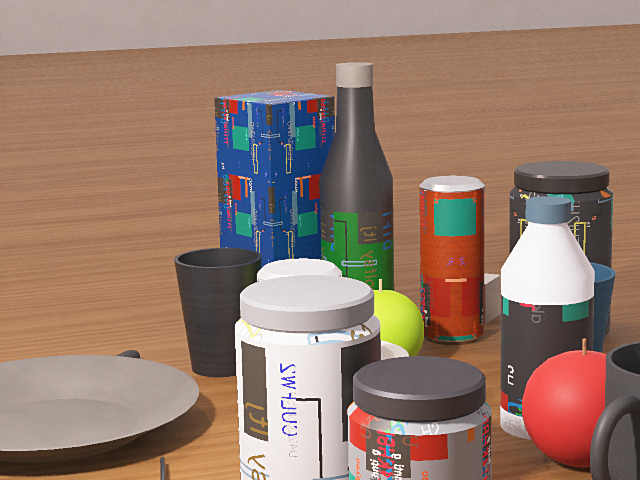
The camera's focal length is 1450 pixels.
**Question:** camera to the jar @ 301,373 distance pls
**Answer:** Somewhere near 0.795 metres.

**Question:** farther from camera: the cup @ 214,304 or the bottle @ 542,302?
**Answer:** That's the cup.

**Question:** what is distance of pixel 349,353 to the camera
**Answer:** 0.799 metres, roughly.

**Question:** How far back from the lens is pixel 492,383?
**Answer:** Approximately 1.097 metres.

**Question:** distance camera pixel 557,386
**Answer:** It's about 0.902 metres away.

